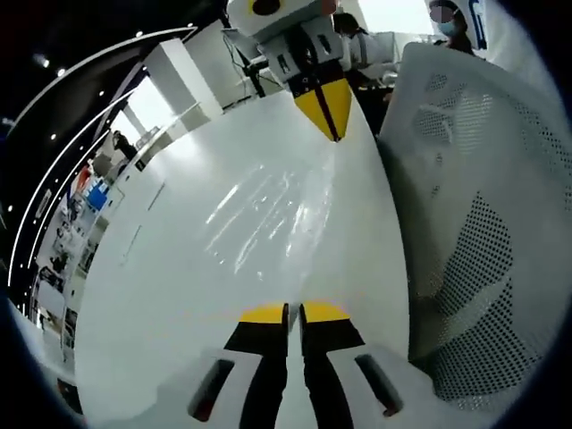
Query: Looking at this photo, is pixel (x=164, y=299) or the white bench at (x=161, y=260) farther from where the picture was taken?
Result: the white bench at (x=161, y=260)
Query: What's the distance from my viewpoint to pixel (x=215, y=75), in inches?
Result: 110.0 in
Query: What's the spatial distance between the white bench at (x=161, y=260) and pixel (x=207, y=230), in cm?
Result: 11.8 cm
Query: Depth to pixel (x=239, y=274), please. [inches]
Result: 7.8 in
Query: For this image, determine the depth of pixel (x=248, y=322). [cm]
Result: 8.0 cm
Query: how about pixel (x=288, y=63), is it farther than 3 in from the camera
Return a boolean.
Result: true
